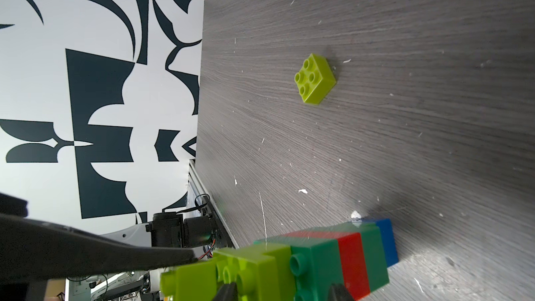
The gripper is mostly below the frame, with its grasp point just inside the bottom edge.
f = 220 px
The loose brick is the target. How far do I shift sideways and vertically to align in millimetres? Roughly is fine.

Right: 24 millimetres / up: 62 millimetres

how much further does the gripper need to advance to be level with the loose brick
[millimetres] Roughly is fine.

163 millimetres

